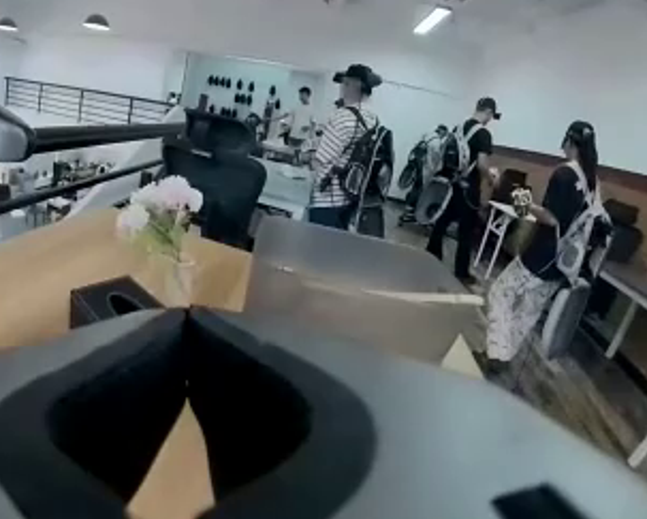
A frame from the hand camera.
front-most of pixel (212, 278), pixel (35, 291): pixel (35, 291)
range to pixel (242, 146): 47.2 inches
farther from viewpoint pixel (174, 259) vs pixel (411, 60): pixel (411, 60)
3D dist pixel (302, 304) to pixel (400, 65): 230.5 inches
pixel (302, 304) distance from lens: 19.8 inches
pixel (400, 65) distance from lens: 202.4 inches
pixel (242, 146) distance from pixel (174, 259): 29.6 inches
